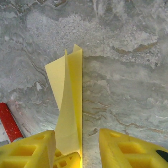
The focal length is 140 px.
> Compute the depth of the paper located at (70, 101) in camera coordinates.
188 millimeters
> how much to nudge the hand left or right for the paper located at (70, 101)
left 8 millimeters
